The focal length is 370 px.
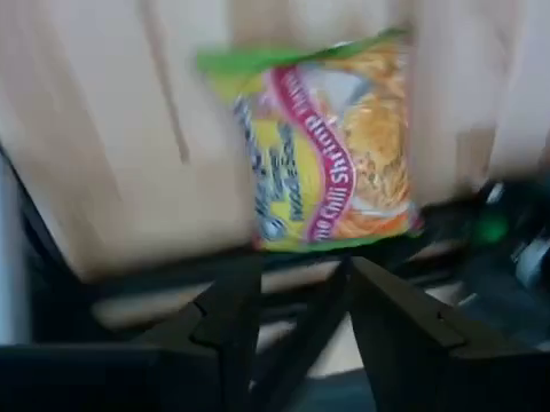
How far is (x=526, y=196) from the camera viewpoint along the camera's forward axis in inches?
10.81

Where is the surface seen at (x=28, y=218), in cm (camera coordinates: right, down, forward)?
(-15.3, 0.7, 22.6)

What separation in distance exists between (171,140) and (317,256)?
0.431 feet

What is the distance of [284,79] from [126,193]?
0.416 feet

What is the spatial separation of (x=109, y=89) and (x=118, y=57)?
1.9 centimetres

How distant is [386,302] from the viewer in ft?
0.256

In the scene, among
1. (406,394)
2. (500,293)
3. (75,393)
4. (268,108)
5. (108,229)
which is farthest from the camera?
(500,293)

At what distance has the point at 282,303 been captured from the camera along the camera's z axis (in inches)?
11.33

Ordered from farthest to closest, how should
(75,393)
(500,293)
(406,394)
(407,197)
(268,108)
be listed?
(500,293) → (407,197) → (268,108) → (406,394) → (75,393)

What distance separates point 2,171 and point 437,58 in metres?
0.266

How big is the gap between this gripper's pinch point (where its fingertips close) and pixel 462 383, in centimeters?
5.9

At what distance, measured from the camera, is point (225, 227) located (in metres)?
0.268

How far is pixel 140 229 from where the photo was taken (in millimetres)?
257

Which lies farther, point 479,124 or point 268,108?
point 479,124

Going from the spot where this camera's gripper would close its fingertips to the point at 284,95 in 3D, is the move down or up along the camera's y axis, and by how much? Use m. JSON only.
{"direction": "up", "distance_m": 0.077}

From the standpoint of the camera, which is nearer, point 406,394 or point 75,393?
point 75,393

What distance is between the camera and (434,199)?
28.6 cm

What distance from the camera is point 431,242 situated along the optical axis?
0.277m

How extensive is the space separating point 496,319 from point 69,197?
0.323 metres

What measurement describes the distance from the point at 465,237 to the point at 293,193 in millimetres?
154

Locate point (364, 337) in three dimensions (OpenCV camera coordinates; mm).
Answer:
(22, 33, 93)

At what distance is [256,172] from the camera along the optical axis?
223 millimetres

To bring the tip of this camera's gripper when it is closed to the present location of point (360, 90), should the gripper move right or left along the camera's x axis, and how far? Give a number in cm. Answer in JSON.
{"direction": "right", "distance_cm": 3.4}

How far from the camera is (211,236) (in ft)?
0.885

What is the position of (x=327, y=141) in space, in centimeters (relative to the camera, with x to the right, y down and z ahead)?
(2.7, -3.4, 19.6)

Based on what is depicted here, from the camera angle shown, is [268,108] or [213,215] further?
[213,215]

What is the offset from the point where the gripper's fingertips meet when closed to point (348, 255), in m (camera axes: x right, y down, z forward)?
(0.044, 0.017, 0.159)
